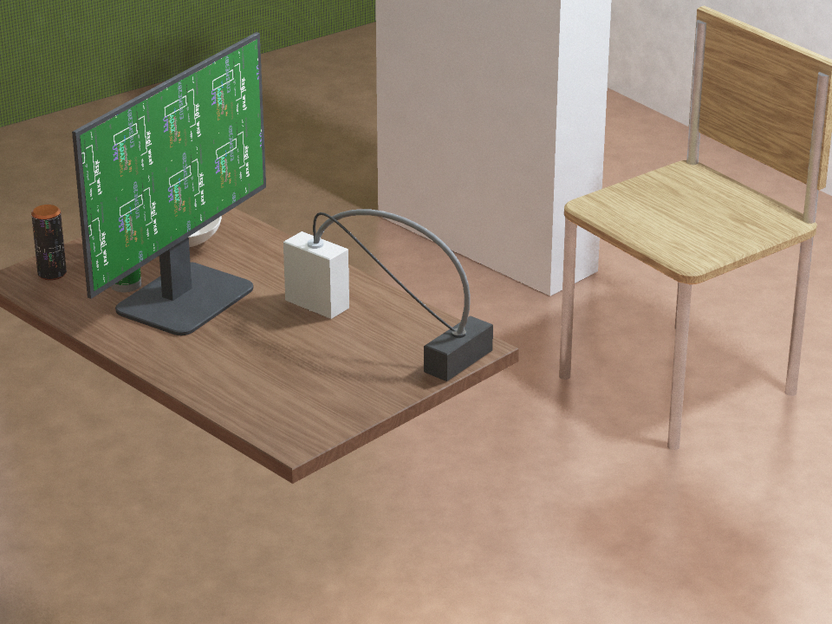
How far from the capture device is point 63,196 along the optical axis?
5780 mm

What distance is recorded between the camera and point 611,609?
13.662 feet

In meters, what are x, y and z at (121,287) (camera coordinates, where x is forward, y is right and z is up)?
(3.745, -0.537, 0.045)

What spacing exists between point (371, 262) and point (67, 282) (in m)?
1.741

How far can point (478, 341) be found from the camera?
3.520 meters

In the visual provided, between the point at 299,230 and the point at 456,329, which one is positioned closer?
the point at 456,329

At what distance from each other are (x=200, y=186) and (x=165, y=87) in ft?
0.762

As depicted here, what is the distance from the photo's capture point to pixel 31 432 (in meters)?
4.731

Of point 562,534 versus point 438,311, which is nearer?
point 438,311

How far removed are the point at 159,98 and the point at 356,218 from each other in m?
2.191

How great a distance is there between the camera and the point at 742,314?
17.064 ft

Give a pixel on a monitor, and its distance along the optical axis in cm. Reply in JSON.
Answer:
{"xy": [172, 185], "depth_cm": 358.8}

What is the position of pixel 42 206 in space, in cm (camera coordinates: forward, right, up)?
(375.4, -68.2, 19.3)

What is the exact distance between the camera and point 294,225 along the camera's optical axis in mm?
5623

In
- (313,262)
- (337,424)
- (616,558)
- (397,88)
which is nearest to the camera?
(337,424)

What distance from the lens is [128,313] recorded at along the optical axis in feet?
12.021

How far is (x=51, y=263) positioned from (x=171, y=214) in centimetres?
29.9

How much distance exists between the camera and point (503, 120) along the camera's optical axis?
5.164 m
